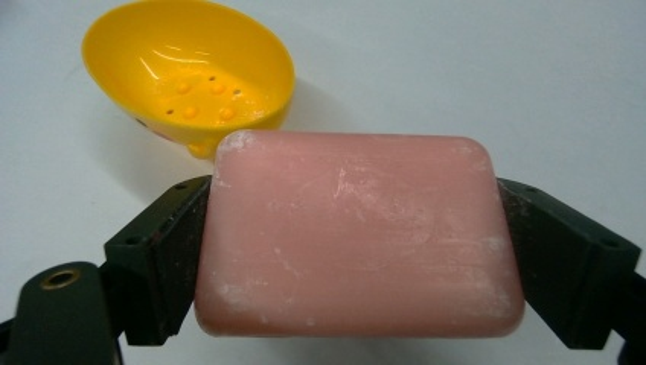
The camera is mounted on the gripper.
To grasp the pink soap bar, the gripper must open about 49 millimetres.
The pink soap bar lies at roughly 76 millimetres from the camera.
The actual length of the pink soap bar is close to 73 millimetres.
